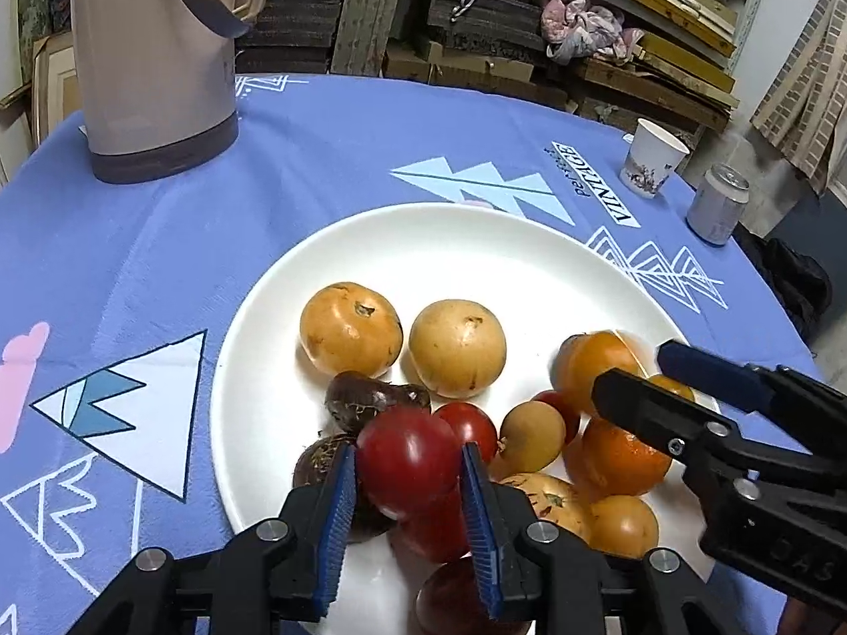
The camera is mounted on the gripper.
[request] If you tore the picture into two strips with a vertical tear separating the red fruit at column 408, row 451 from the paper cup at column 653, row 153, which strip would the paper cup at column 653, row 153 be on, the left or right strip?
[reply] right
[request] Of the two ends of the x-interval covering the paper cup at column 653, row 153 and the red fruit at column 408, row 451, which, left or right, is set by the red fruit at column 408, row 451?
[reply] left
[request] If someone viewed this photo upside down, would the red fruit at column 408, row 451 look lower than the paper cup at column 653, row 153 to them?
[reply] no
